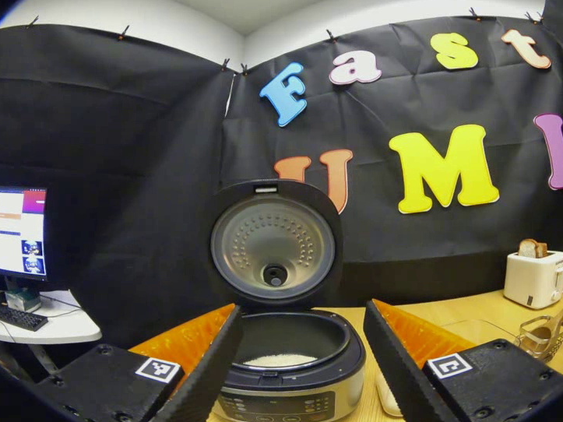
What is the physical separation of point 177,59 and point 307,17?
1202 mm

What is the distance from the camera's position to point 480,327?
0.374m

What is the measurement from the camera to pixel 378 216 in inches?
30.03

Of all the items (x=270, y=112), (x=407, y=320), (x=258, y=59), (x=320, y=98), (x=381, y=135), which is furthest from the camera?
(x=258, y=59)

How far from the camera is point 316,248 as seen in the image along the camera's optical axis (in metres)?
0.377

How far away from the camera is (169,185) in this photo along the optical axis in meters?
0.921

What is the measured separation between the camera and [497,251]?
0.528 meters

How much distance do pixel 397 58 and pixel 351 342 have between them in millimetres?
1052

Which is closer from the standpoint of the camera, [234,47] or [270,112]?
[270,112]

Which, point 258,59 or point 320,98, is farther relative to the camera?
point 258,59

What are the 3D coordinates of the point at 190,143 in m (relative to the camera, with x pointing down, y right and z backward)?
(-0.328, -0.404, -0.998)

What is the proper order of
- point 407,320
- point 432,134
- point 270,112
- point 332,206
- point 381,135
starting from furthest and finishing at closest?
point 270,112 → point 381,135 → point 432,134 → point 332,206 → point 407,320

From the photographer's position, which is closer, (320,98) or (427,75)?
(427,75)

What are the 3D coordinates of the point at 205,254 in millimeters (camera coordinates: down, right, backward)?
(80, -125, -384)

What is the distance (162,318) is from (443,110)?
4.352 feet

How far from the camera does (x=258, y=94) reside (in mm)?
1117

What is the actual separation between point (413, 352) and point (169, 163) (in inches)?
40.60

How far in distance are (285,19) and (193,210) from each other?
1942 millimetres

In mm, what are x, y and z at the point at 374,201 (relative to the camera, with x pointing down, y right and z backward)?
(-35, 306, -777)

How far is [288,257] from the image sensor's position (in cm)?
38.9

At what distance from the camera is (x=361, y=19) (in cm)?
107.1

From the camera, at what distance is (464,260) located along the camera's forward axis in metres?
0.589

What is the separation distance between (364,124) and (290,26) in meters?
1.488
